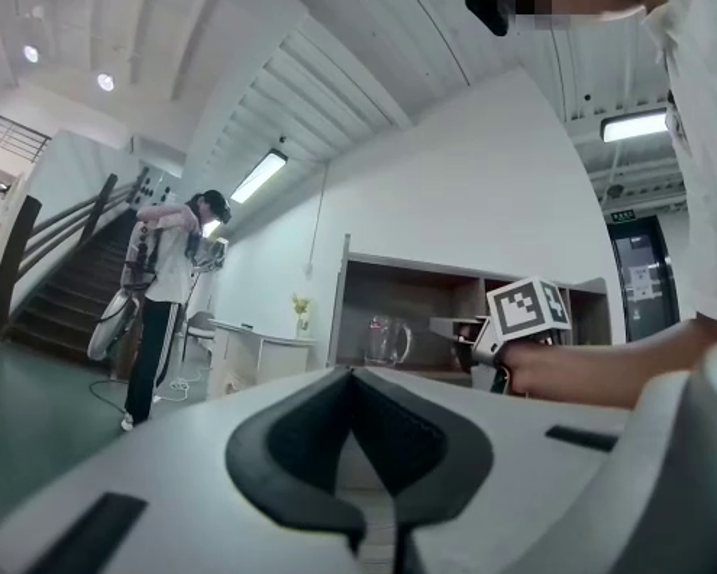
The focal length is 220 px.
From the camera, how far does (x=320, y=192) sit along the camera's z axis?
2125 mm

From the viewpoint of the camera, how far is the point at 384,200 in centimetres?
148.9

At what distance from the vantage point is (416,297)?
554mm

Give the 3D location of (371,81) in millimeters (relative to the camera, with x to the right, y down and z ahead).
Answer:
(103, -1369, 1098)

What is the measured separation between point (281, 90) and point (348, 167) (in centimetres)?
92.2

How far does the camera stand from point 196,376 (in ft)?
7.237

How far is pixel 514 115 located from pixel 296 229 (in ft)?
7.066

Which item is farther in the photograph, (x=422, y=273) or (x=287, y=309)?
(x=287, y=309)

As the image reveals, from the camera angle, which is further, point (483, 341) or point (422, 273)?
point (422, 273)

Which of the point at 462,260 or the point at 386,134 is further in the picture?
the point at 386,134

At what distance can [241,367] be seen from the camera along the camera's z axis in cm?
141.8

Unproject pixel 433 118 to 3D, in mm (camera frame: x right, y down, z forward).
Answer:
(587, -1259, 1322)

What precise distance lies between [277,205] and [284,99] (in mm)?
1616

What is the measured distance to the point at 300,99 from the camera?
4.664 feet

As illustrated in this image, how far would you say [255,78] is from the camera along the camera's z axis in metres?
1.193

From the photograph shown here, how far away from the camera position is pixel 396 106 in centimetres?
127.3

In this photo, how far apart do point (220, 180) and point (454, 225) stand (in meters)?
3.101

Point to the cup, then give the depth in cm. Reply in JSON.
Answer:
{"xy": [384, 341], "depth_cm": 54.0}
